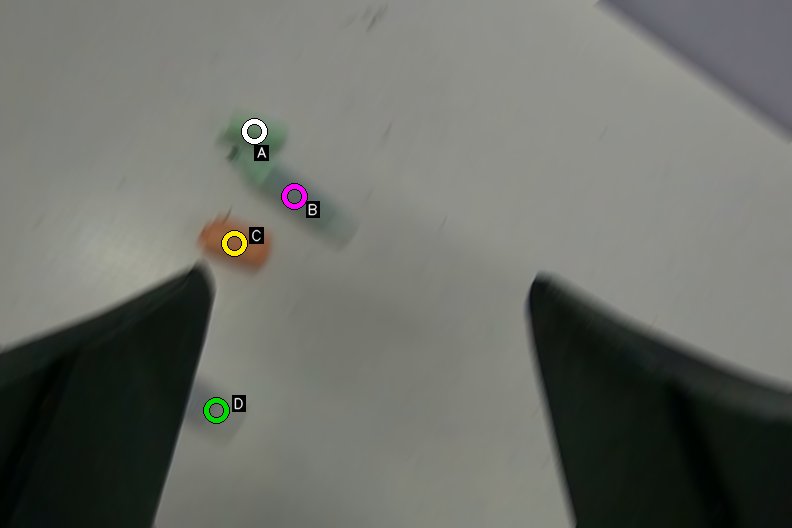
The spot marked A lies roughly 26.6 cm from the fingertips.
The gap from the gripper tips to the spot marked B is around 26.0 cm.
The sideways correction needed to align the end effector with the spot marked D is 10.5 cm to the left.
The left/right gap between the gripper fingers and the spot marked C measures 9.8 cm to the left.
